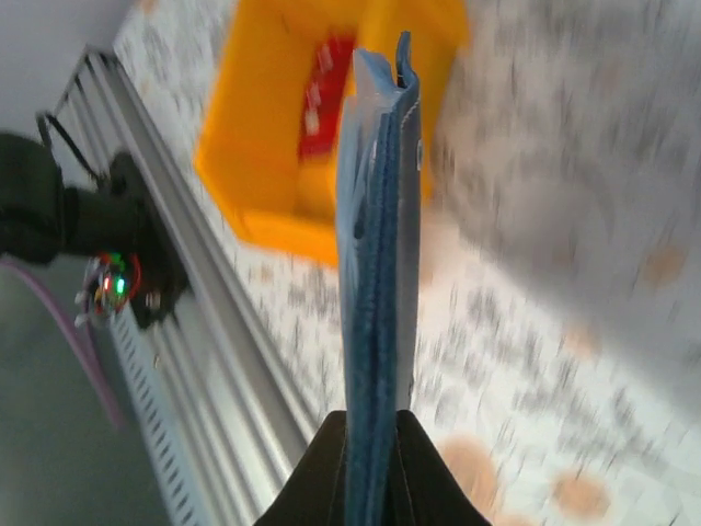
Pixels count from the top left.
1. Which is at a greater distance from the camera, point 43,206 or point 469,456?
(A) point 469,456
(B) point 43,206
B
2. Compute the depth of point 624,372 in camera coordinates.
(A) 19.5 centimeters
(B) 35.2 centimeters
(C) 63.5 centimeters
A
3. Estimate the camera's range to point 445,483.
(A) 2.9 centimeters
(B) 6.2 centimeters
B
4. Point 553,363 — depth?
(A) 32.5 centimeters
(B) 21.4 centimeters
B
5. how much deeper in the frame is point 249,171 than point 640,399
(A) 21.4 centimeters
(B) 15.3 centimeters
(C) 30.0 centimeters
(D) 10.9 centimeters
D
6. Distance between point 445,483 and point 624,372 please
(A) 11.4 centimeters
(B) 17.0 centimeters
B
